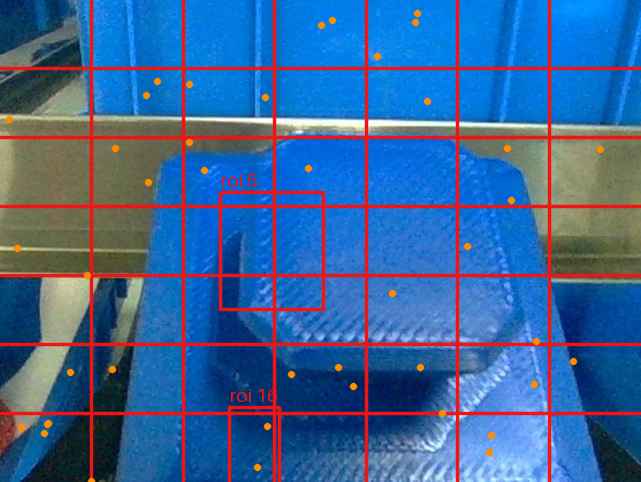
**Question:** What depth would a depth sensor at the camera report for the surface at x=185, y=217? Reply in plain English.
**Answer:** In this image, the depth of the surface at x=185, y=217 is roughly 6.8 cm.

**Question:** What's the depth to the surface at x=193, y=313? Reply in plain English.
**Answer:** The camera depth at the surface at x=193, y=313 is 6.4 cm.

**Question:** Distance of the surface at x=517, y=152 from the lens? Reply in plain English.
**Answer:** Along the camera's viewing axis, the surface at x=517, y=152 is 34.2 cm out.

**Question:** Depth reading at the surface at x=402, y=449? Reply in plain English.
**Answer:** Measured from the camera, the surface at x=402, y=449 is 6.3 cm away.

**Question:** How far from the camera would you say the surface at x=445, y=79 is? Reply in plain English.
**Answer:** The camera sees the surface at x=445, y=79 at a depth of 34.0 cm.

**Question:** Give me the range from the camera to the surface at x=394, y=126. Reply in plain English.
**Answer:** By my estimate, the surface at x=394, y=126 is 33.1 cm from the camera.

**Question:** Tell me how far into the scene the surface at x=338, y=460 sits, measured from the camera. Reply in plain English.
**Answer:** The estimated depth of the surface at x=338, y=460 from the camera is 6.2 cm.

